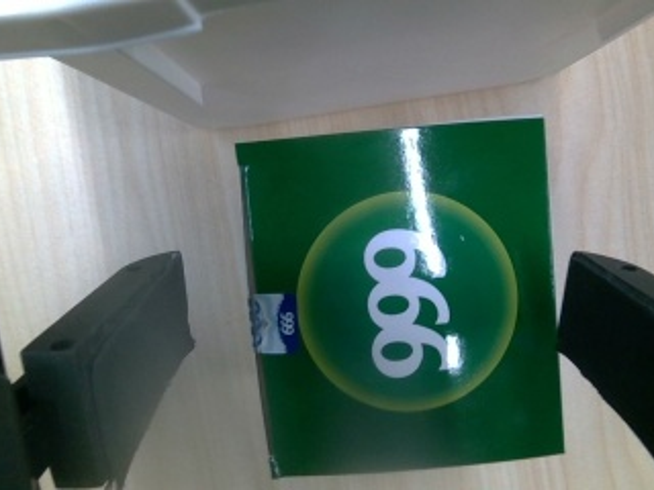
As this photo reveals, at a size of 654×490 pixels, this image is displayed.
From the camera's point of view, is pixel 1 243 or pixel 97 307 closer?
pixel 97 307

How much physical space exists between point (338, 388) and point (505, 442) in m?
0.045

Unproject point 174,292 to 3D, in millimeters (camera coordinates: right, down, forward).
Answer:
(-31, 10, 91)

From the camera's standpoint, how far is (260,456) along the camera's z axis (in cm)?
19.2

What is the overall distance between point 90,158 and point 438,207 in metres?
0.150

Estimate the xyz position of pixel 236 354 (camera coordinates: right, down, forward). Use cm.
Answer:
(-3.9, 4.7, 19.0)

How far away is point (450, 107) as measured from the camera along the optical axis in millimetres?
181

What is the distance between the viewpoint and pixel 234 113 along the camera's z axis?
15.3cm

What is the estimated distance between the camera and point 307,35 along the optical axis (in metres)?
0.092

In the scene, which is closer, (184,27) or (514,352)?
(184,27)

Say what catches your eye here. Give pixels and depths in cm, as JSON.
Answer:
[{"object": "glossy green square carton", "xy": [403, 297], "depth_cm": 10.9}]

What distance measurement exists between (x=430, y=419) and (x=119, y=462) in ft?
0.238

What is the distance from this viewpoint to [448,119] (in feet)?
0.596

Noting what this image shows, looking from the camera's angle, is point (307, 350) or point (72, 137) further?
point (72, 137)

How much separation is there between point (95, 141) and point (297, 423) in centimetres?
14.5

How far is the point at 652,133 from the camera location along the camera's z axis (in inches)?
7.06

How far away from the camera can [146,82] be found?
0.345 ft

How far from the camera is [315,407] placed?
112 mm
